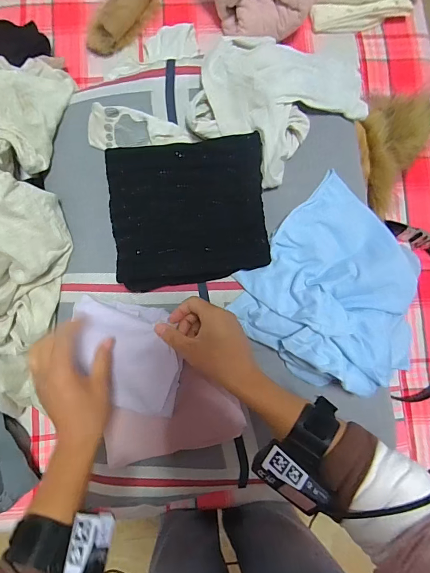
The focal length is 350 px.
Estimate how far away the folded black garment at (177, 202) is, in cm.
43.9
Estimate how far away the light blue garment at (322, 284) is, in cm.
45.4
